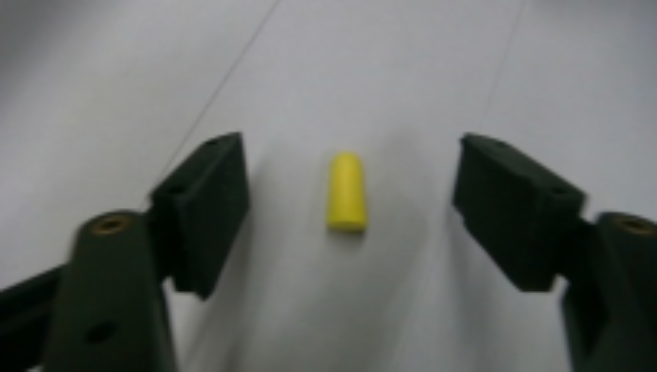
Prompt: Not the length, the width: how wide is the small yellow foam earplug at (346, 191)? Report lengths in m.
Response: 0.012 m

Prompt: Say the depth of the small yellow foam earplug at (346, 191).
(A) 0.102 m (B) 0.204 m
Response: (A)

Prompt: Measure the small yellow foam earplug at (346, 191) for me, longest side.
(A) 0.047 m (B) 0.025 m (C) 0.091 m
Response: (B)

